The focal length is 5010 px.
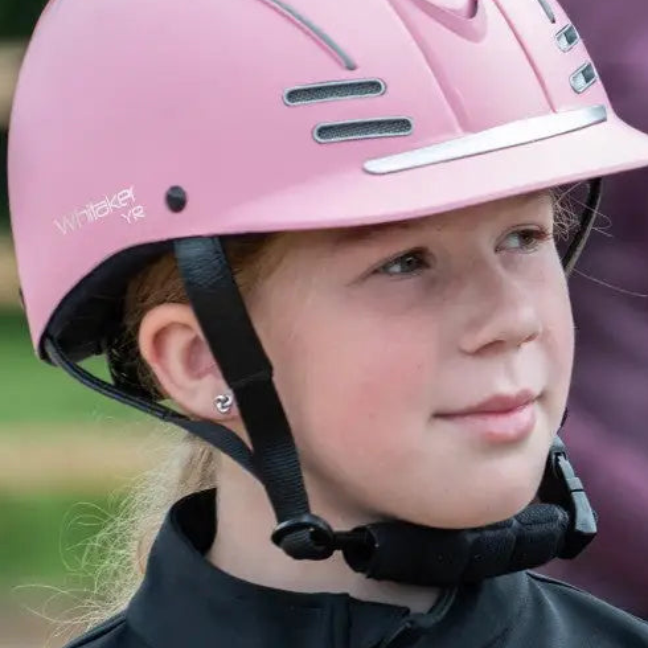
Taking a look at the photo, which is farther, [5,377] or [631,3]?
[5,377]

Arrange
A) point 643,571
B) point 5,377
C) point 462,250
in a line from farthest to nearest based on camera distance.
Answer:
point 5,377, point 643,571, point 462,250

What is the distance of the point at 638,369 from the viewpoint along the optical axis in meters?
6.90

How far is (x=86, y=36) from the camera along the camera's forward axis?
5113 mm

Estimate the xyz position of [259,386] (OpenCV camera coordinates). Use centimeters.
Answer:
(-6, 6, 481)

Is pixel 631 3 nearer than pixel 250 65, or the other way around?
pixel 250 65

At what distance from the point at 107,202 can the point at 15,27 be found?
67.2ft

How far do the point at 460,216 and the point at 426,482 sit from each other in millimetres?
256

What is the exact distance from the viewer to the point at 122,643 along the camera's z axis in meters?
5.08

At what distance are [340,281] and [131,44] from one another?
402 mm

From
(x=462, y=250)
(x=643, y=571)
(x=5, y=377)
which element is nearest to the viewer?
(x=462, y=250)

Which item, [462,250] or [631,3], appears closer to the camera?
[462,250]

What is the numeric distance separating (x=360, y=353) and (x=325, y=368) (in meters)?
0.07

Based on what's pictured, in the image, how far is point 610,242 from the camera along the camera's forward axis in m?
6.89

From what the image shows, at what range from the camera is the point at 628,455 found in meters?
6.87

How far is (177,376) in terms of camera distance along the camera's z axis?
509cm

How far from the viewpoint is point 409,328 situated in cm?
469

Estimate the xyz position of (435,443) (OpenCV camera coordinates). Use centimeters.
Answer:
(11, 11, 472)

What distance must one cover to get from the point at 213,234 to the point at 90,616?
136 cm

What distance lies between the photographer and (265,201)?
4.80 m

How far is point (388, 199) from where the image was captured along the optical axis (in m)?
4.67

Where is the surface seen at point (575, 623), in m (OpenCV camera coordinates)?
(0.26, 0.31, 5.14)

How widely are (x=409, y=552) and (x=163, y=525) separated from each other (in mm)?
471
